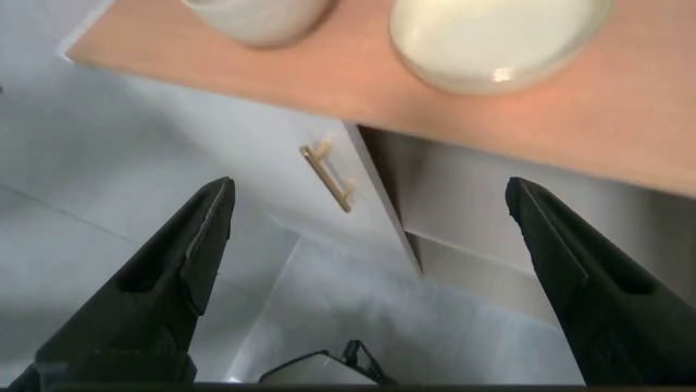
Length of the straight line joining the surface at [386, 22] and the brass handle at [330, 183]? Approximately 19.0 cm.
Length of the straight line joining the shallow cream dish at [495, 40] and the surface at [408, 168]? Approximately 40.0 cm.
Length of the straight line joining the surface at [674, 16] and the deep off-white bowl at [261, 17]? Approximately 28.3 cm.
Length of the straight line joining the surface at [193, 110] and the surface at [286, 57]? Approximately 24.6 cm.
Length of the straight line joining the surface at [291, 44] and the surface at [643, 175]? Approximately 27.2 cm.
